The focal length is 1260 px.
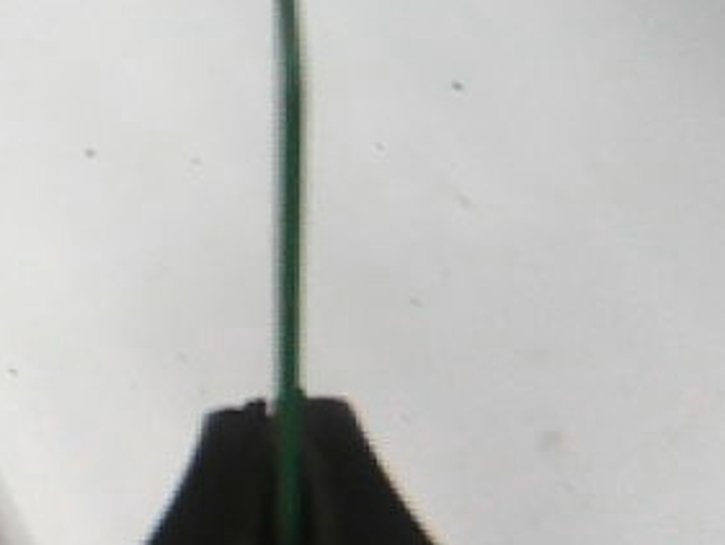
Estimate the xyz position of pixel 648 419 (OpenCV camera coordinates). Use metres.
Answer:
(0.061, 0.031, 0.281)

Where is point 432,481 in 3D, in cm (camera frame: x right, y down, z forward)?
(1.4, 4.4, 27.4)

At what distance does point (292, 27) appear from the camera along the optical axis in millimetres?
299

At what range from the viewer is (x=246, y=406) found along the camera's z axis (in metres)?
0.270

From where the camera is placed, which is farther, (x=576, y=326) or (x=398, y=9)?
(x=398, y=9)

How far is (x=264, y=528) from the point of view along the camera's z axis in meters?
0.094

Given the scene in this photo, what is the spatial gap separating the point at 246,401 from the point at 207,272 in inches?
1.23

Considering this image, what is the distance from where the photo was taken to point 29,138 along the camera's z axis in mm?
296

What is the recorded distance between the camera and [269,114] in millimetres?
301

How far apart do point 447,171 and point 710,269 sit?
0.205 feet

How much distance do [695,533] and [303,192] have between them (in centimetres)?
11.1

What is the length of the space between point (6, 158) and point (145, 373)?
2.47 inches

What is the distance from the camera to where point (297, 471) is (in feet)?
0.329

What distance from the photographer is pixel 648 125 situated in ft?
0.997

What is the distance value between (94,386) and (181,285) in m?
0.029

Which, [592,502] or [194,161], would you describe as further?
[194,161]

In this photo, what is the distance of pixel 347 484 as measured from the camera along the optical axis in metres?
0.098

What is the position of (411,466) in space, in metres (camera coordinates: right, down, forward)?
(0.010, 0.041, 0.275)

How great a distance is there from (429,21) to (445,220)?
5.3cm

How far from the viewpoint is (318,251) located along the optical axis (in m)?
0.290
